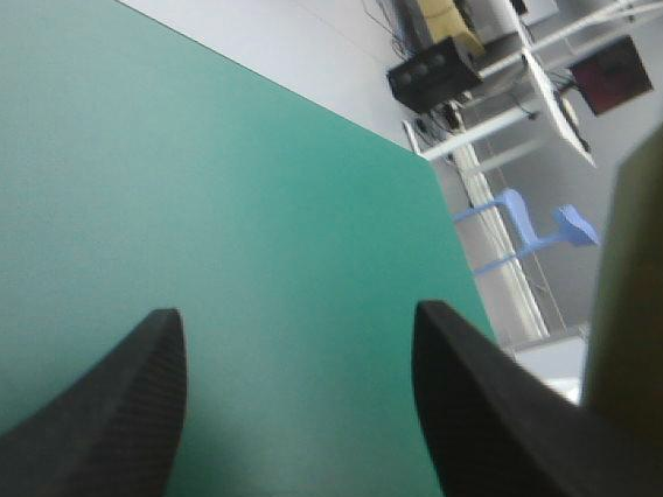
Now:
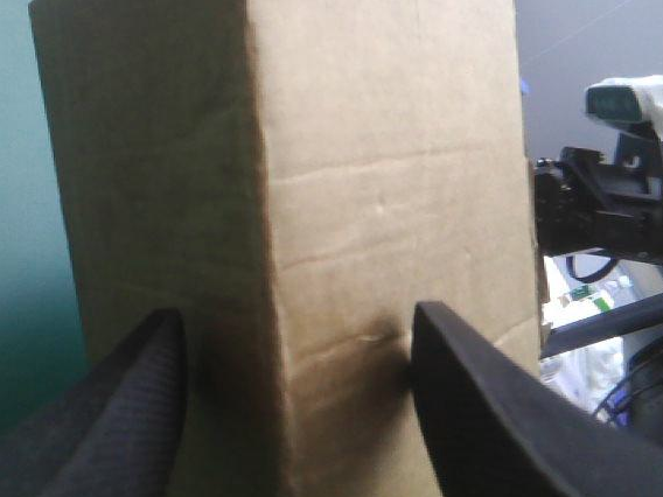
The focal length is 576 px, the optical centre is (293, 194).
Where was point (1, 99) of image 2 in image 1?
[232, 165]
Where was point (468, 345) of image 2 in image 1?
on the gripper
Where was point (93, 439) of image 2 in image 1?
on the gripper
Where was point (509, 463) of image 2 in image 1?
on the gripper
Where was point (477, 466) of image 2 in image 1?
on the gripper
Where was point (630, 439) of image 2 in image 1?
on the gripper
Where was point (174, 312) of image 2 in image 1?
on the gripper
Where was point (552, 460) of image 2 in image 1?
on the gripper
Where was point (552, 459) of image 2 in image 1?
on the gripper
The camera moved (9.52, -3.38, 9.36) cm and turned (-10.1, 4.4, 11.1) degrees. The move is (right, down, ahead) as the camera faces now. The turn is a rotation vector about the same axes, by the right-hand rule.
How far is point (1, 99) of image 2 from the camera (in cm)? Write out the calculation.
Same point in image 1: (232, 165)
Lens distortion: small
Corrected for the turn = (232, 165) rotated by (10.1, -4.4, -11.1) degrees = (170, 78)
Parallax in x = 170 - 1 = 169 px
Pixels from centre = 170 - 293 = -123 px
Depth = (focal length × move right - pixels from centre × move ahead) / parallax = (576 × 9.52 - (-123) × 9.36) / 169 = (5483.52 - (-1151.28)) / 169 = 6634.8 / 169 = 39.3 cm
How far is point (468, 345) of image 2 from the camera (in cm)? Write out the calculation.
Same point in image 1: it moves with the camera, so can't triangulate
Estimated depth ≈ 9.5 cm
